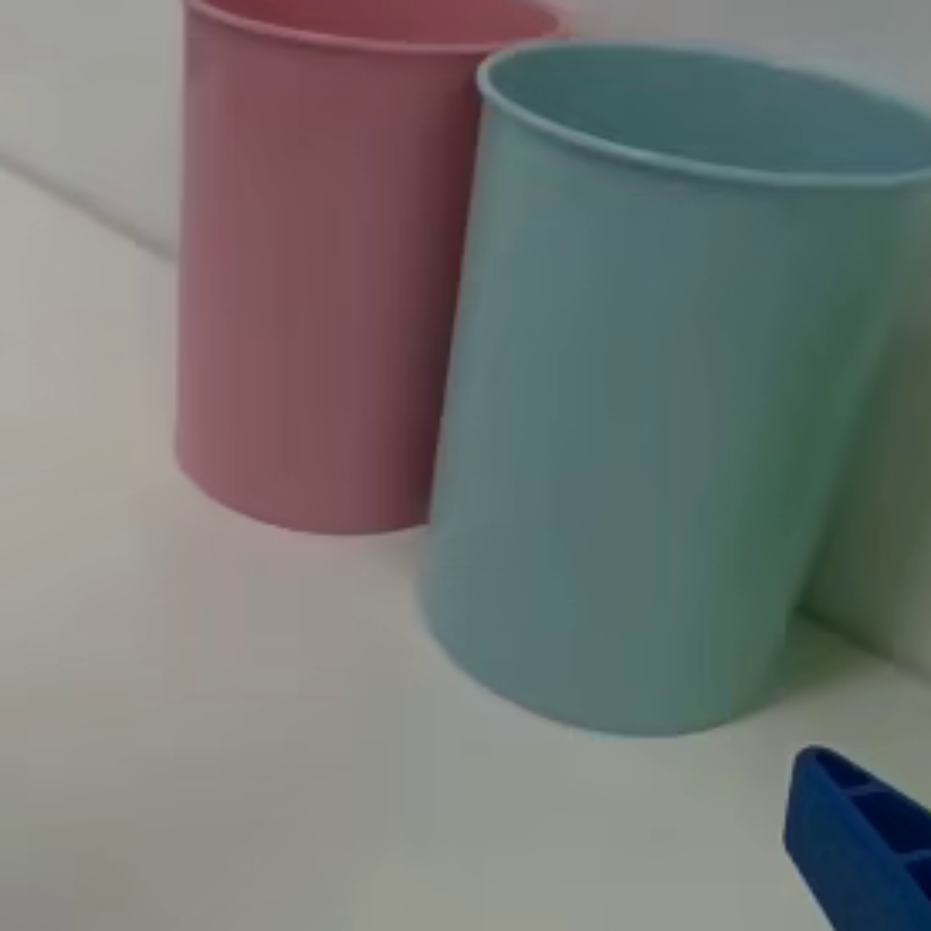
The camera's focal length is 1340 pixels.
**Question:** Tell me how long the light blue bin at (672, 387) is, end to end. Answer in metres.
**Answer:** about 0.265 metres

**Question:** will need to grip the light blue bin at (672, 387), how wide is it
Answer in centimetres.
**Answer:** about 14.3 centimetres

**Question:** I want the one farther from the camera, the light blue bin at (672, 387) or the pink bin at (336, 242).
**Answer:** the pink bin

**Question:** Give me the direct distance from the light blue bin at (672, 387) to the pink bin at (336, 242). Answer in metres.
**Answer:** about 0.157 metres

